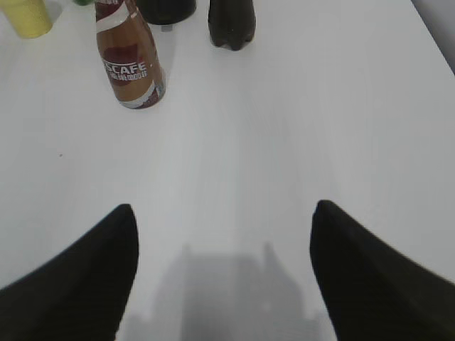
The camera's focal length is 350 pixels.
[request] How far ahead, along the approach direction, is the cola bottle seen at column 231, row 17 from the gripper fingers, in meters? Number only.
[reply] 0.314
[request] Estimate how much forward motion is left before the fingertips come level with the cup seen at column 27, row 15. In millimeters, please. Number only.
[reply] 372
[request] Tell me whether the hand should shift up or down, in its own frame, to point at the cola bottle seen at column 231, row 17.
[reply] up
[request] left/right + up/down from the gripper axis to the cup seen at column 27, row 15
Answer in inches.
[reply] left by 9.3 / up by 2.1
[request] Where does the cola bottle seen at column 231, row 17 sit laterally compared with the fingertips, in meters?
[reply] right by 0.013
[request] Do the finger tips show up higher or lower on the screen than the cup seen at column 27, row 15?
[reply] lower
